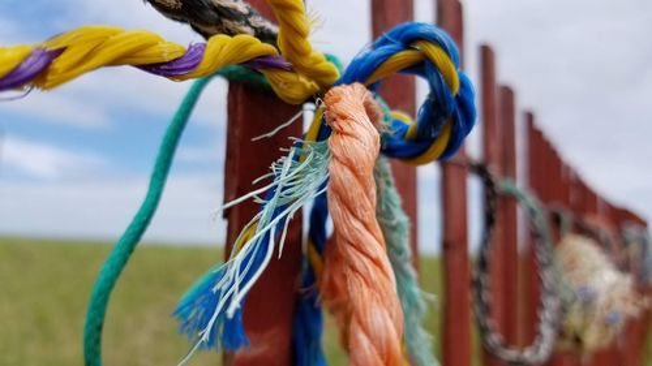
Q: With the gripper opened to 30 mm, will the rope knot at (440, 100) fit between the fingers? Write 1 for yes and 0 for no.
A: 0
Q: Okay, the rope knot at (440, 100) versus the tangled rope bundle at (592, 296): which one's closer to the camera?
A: The nearer one is the rope knot.
